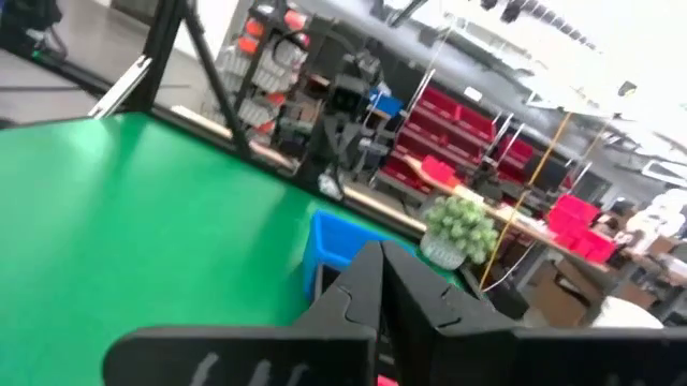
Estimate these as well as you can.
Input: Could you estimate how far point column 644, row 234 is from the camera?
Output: Approximately 9.2 ft
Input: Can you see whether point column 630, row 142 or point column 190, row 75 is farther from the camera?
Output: Point column 630, row 142
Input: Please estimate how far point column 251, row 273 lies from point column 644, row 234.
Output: Approximately 11.5 ft
